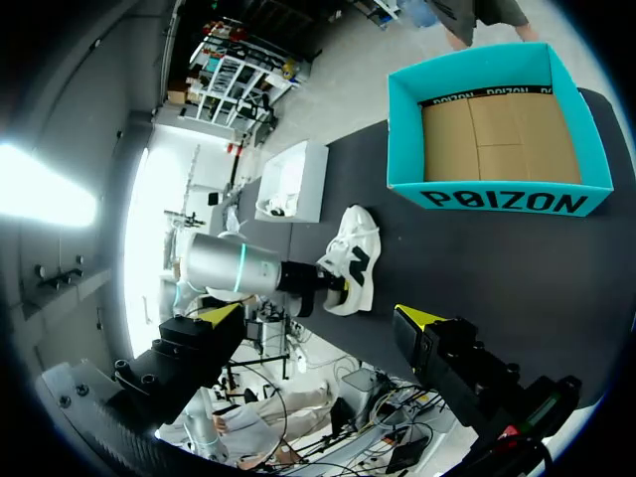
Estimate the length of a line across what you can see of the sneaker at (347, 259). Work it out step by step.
True span ≈ 28.1 cm
Endpoints: (339, 315), (356, 206)
Span in the image = √((356 - 339)² + (315 - 206)²) = 110 px
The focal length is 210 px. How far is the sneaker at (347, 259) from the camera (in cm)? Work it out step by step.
Distance from the camera = focal length · true span / span in the image = 210 · 28.1 / 110 = 53.6 cm
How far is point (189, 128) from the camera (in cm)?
398.4
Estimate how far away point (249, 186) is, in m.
1.441
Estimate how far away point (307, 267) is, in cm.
44.0
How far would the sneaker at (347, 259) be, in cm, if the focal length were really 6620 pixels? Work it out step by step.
Distance from the camera = focal length · true span / span in the image = 6620 · 28.1 / 110 = 1691.1 cm
